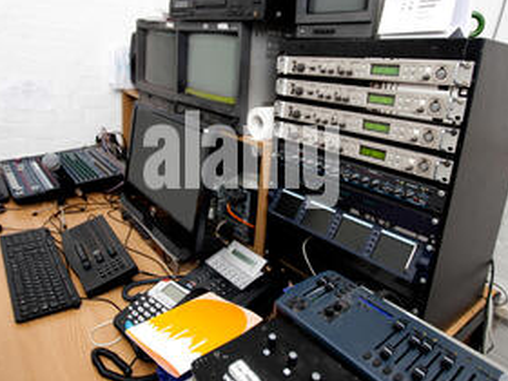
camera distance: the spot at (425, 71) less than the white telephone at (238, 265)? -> yes
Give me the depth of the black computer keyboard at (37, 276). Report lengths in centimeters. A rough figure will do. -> approx. 130 cm
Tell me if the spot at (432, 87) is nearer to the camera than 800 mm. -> no
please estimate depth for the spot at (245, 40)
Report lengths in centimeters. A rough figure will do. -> approx. 129 cm
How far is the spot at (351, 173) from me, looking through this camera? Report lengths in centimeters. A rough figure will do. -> approx. 116 cm
